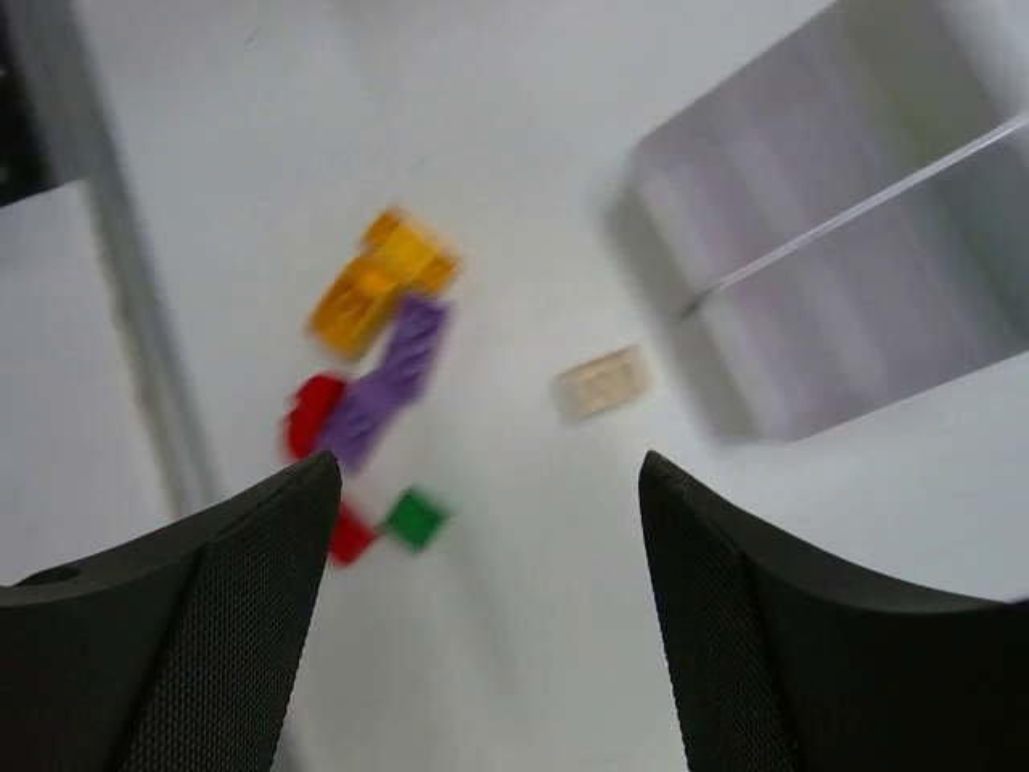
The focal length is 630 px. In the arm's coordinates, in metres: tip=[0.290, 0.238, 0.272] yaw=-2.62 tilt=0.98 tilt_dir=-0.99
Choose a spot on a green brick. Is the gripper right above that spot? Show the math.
Green brick: pixel (415, 518)
Going straight down, the gripper lands at: (538, 458)
Offset right in the image ≈ -0.077 m
Offset up in the image ≈ -0.039 m
Image right, in the arm's axes = (cos(yaw), sin(yaw)) = (cos(-2.62), sin(-2.62)) = (-0.867, -0.498)
Image up, in the arm's axes = (-sin(yaw), cos(yaw)) = (0.498, -0.867)
Move = offset right * image right + offset up * image up = -0.077 * (-0.867, -0.498) + (-0.039) * (0.498, -0.867) = (0.047, 0.072) m
Goal = tip + move = (0.290, 0.238) + (0.047, 0.072) = (0.337, 0.310) m
Distance to move = sqrt(0.047^2 + 0.072^2) = 0.086 m
Lined up (within 0.02 m)? 0.086 >= 0.02, so no
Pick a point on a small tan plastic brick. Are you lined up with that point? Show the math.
Small tan plastic brick: pixel (608, 381)
Going straight down, the gripper lands at: (538, 458)
Offset right in the image ≈ 0.046 m
Offset up in the image ≈ 0.051 m
Image right, in the arm's axes = (cos(yaw), sin(yaw)) = (cos(-2.62), sin(-2.62)) = (-0.867, -0.498)
Image up, in the arm's axes = (-sin(yaw), cos(yaw)) = (0.498, -0.867)
Move = offset right * image right + offset up * image up = 0.046 * (-0.867, -0.498) + 0.051 * (0.498, -0.867) = (-0.014, -0.067) m
Goal = tip + move = (0.290, 0.238) + (-0.014, -0.067) = (0.276, 0.171) m
Distance to move = sqrt((-0.014)^2 + (-0.067)^2) = 0.068 m
Lined up (within 0.02 m)? 0.068 >= 0.02, so no
